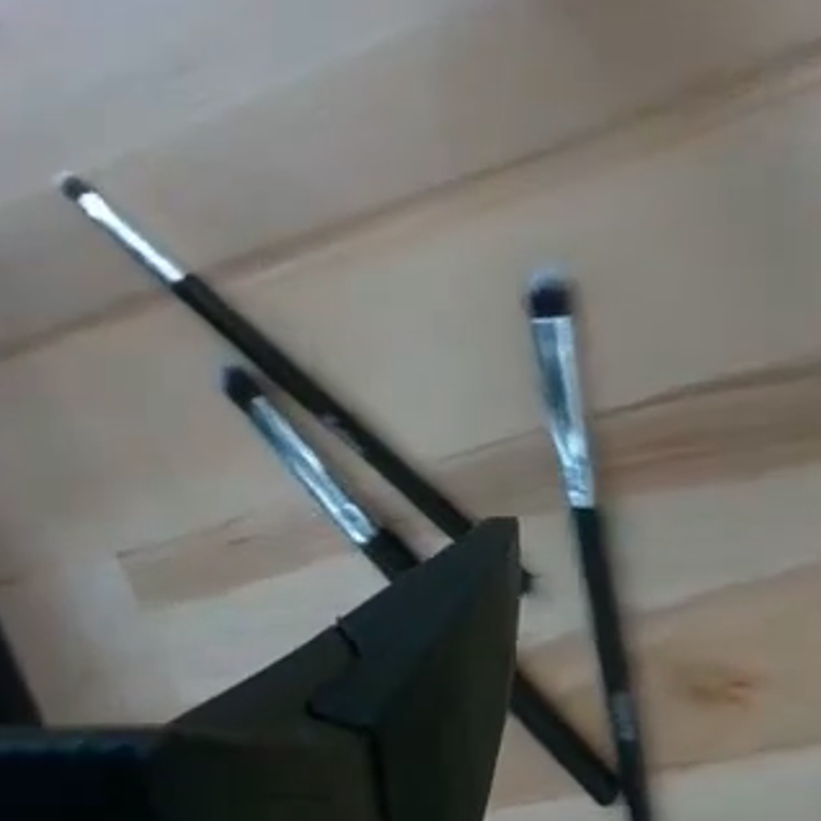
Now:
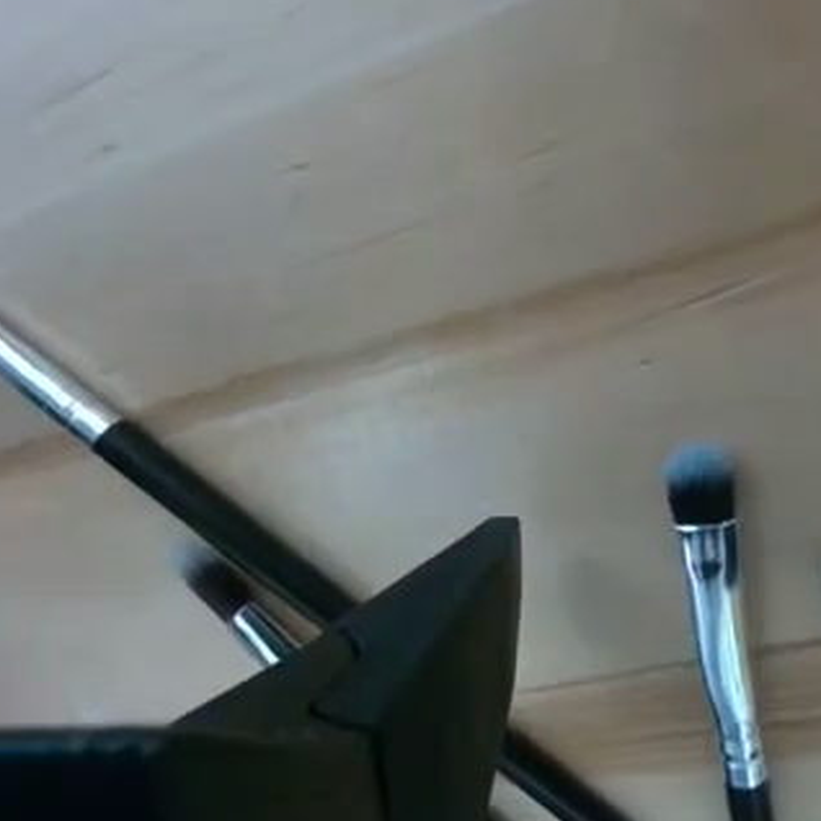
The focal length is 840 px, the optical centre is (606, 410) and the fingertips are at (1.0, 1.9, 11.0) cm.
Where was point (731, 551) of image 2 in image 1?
[569, 341]
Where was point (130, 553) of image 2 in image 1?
[189, 372]
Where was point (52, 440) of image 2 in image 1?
[148, 291]
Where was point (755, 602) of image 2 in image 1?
[589, 378]
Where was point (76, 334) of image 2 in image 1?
[168, 217]
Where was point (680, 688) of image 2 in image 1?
[540, 444]
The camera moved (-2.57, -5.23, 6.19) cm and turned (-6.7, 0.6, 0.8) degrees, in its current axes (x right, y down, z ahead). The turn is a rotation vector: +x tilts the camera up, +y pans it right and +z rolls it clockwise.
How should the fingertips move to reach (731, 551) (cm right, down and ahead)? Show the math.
In image 1: (569, 341)
Lens distortion: small
Without the rotation = (569, 341) rotated by (6.7, -0.6, -0.8) degrees = (558, 241)
Parallax in y = 241 - 551 = -310 px
Pixels from centre = 241 - 410 = -169 px
Depth = (focal length · move down - pixels from centre · move ahead) / parallax = (840 · (-5.23) - (-169) · 6.19) / (-310) = (-4393.2 - (-1046.11)) / (-310) = -3347.09 / (-310) = 10.8 cm
Right of the camera = (x - centre x) · depth / focal length = (731 - 606) · 10.8 / 840 = 1.6 cm
Down from the camera = (y - centre y) · depth / focal length = (551 - 410) · 10.8 / 840 = 1.8 cm
From the fingertips = (right, down, depth) - fingertips = (1.6, 1.8, 10.8) - (1.0, 1.9, 11.0) = (0.6, -0.1, -0.2) cm
Between the fingers? yes
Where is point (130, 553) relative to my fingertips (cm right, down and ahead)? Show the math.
In image 1: (189, 372)
Lens distortion: small
Without the rotation = (189, 372) rotated by (6.7, -0.6, -0.8) degrees = (172, 278)
Parallax in y = 278 - 553 = -275 px
Pixels from centre = 278 - 410 = -132 px
Depth = (focal length · move down - pixels from centre · move ahead) / parallax = (840 · (-5.23) - (-132) · 6.19) / (-275) = (-4393.2 - (-817.08)) / (-275) = -3576.12 / (-275) = 13.0 cm
Right of the camera = (x - centre x) · depth / focal length = (130 - 606) · 13.0 / 840 = -7.4 cm
Down from the camera = (y - centre y) · depth / focal length = (553 - 410) · 13.0 / 840 = 2.2 cm
From the fingertips = (right, down, depth) - fingertips = (-7.4, 2.2, 13.0) - (1.0, 1.9, 11.0) = (-8.4, 0.3, 2.0) cm
Between the fingers? no
